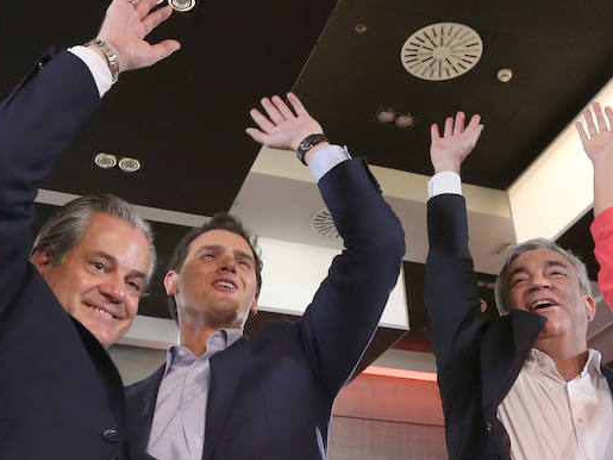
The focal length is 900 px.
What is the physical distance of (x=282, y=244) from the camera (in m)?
5.97

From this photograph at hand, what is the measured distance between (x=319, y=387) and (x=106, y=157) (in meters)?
3.06

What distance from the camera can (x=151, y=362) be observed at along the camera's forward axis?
7.15 m

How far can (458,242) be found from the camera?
6.40 ft

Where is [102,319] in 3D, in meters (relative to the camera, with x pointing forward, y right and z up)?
(1.69, -0.37, -0.17)

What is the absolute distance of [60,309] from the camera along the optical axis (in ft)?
4.50

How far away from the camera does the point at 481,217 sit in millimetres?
5560

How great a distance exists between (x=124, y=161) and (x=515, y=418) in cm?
317

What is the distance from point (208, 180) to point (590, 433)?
128 inches

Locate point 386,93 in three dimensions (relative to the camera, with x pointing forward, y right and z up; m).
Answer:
(4.96, 0.45, 0.73)

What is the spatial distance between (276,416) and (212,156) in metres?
3.03

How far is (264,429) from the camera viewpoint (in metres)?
1.64

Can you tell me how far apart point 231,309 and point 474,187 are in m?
3.93

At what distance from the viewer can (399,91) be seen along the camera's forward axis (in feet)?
16.2

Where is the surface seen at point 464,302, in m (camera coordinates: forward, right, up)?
(1.88, 0.34, -0.15)

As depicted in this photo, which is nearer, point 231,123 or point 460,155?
point 460,155

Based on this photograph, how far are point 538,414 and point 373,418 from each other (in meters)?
5.75

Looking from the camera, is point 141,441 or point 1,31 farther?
point 1,31

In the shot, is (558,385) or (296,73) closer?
(558,385)

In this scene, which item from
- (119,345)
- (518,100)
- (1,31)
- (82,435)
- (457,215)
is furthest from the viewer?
(119,345)

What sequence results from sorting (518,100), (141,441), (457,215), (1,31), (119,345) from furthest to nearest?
1. (119,345)
2. (518,100)
3. (1,31)
4. (457,215)
5. (141,441)

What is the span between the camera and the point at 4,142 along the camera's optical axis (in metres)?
1.32

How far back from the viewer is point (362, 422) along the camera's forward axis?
7410 mm
